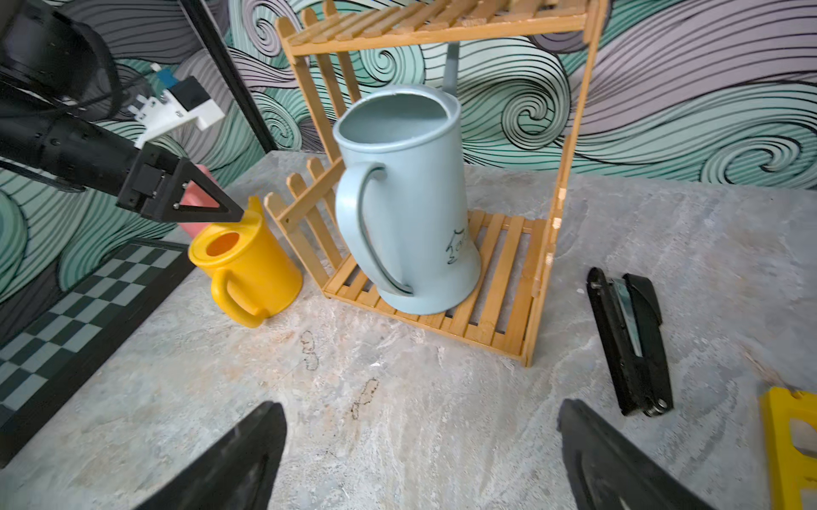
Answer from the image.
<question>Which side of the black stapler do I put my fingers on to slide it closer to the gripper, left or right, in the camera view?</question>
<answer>Right.</answer>
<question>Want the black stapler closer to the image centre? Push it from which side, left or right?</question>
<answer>Right.</answer>
